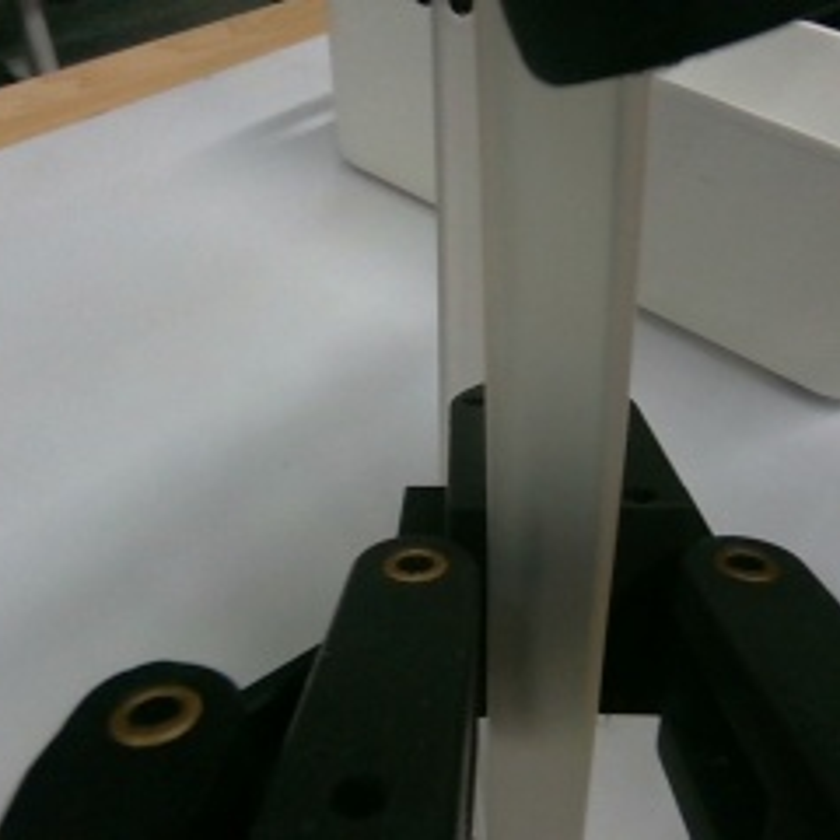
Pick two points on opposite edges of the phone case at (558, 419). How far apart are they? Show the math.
Actual size: about 1.2 cm
Edge pixels: (488, 420), (628, 419)
Apparent size = sqrt((628 - 488)^2 + (420 - 419)^2) = 140 px
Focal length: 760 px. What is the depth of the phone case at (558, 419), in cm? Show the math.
Distance from the camera = focal length * actual size / apparent size = 760 * 1.2 / 140 = 6.5 cm
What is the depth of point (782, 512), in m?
0.255
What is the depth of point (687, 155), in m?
0.259
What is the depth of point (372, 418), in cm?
26.5
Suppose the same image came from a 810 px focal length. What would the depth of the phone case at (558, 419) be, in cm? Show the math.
Distance from the camera = focal length * actual size / apparent size = 810 * 1.2 / 140 = 6.9 cm
